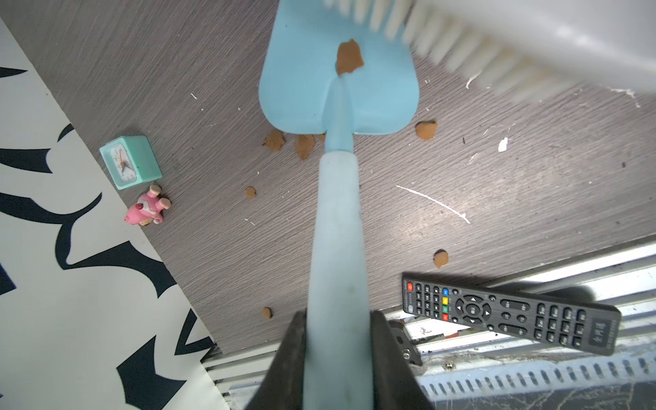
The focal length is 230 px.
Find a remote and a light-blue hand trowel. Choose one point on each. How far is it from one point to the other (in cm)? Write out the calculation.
Remote: at (547, 319), depth: about 20.5 cm
Light-blue hand trowel: at (304, 70), depth: about 11.8 cm
Gap across the image: about 26.4 cm
Depth gap = 20.5 - 11.8 = 8.7 cm
Distance = sqrt(gap across the image^2 + depth gap^2) = sqrt(26.4^2 + 8.7^2) = 27.8 cm
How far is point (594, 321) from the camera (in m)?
0.19
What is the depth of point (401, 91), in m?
0.12
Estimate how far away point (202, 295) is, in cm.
38.3
